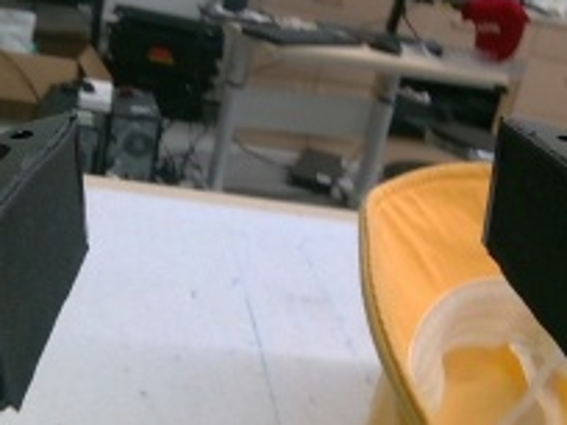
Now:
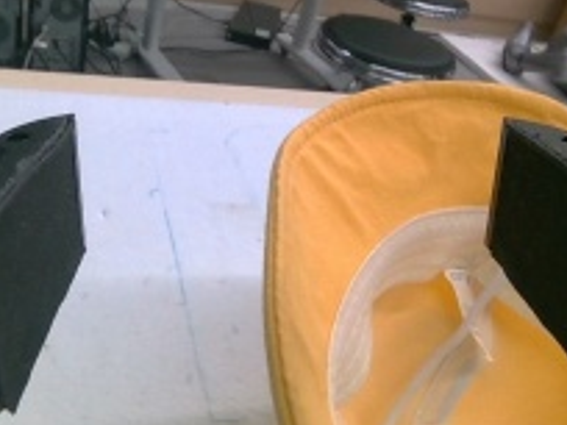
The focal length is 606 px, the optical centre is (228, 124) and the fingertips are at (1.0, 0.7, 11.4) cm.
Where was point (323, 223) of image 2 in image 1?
[401, 264]
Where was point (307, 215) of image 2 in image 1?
[388, 252]
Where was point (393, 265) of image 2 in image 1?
[461, 320]
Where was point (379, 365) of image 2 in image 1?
out of view
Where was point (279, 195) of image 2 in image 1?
[368, 232]
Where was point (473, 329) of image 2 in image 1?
[539, 398]
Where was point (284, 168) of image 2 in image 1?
[370, 212]
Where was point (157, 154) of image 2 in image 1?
[237, 250]
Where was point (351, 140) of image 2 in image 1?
[422, 205]
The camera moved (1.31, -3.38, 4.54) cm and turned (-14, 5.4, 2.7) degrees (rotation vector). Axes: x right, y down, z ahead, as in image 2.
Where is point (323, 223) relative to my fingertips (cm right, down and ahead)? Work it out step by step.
Same point in image 1: (401, 264)
Lens distortion: small
Without the rotation = (401, 264) rotated by (14, -5.4, -2.7) degrees = (340, 106)
Shift in y = 106 − 223 = -117 px
Pixels from centre = 106 − 124 = -18 px
Depth = (focal length × move down − pixels from centre × move ahead) ÷ shift = (606 × (-3.38) − (-18) × 4.54) ÷ (-117) = (-2048.28 − (-81.72)) ÷ (-117) = -1966.56 ÷ (-117) = 16.8 cm
Right of the camera = (x − centre x) × depth ÷ focal length = (323 − 228) × 16.8 ÷ 606 = 2.6 cm
Down from the camera = (y − centre y) × depth ÷ focal length = (223 − 124) × 16.8 ÷ 606 = 2.7 cm
From the fingertips = (right, down, depth) − fingertips = (2.6, 2.7, 16.8) − (1.0, 0.7, 11.4) = (1.6, 2.0, 5.4) cm
Between the fingers? no
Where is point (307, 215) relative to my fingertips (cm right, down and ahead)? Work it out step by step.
Same point in image 1: (388, 252)
Lens distortion: small
Without the rotation = (388, 252) rotated by (14, -5.4, -2.7) degrees = (328, 95)
Shift in y = 95 − 215 = -120 px
Pixels from centre = 95 − 124 = -29 px
Depth = (focal length × move down − pixels from centre × move ahead) ÷ shift = (606 × (-3.38) − (-29) × 4.54) ÷ (-120) = (-2048.28 − (-131.66)) ÷ (-120) = -1916.62 ÷ (-120) = 16.0 cm
Right of the camera = (x − centre x) × depth ÷ focal length = (307 − 228) × 16.0 ÷ 606 = 2.1 cm
Down from the camera = (y − centre y) × depth ÷ focal length = (215 − 124) × 16.0 ÷ 606 = 2.4 cm
From the fingertips = (right, down, depth) − fingertips = (2.1, 2.4, 16.0) − (1.0, 0.7, 11.4) = (1.1, 1.7, 4.6) cm
Between the fingers? no
